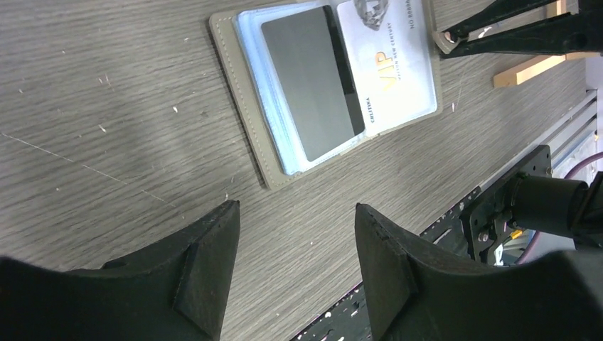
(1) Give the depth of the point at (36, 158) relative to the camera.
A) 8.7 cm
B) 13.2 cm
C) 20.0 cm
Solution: B
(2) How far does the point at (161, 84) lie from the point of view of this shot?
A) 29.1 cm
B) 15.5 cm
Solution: B
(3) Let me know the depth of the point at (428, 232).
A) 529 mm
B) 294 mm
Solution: B
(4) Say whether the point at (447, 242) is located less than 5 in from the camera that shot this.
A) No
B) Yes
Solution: A
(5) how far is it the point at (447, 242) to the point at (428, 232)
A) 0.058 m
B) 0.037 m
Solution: B
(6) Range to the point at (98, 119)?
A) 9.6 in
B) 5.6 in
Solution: B
